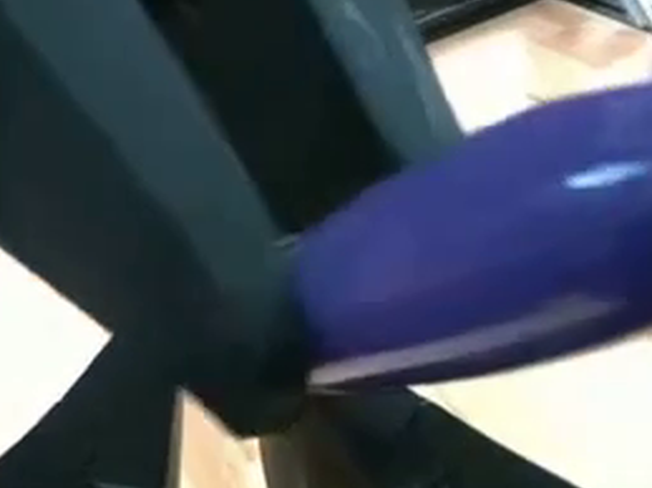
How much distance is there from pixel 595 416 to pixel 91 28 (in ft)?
1.07

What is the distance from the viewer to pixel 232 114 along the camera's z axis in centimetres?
8.0

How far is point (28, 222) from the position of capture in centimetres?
6.7

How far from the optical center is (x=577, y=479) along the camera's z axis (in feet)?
1.09

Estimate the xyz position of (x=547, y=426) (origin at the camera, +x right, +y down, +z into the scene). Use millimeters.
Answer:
(84, 71, 351)

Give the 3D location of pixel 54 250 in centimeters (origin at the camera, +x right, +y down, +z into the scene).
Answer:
(-2.3, 0.1, 6.6)

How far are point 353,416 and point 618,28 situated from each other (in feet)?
1.91

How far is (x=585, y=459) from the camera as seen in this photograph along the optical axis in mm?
337

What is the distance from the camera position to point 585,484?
0.33 metres

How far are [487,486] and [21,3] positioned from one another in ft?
0.17

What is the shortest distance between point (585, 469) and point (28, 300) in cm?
31.2

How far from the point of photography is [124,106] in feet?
0.20

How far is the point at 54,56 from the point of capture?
60 mm

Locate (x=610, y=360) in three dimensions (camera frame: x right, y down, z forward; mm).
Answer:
(114, 48, 373)

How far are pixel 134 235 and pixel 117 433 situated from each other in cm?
1.8

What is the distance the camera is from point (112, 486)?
0.06 metres

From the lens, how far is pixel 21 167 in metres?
0.07
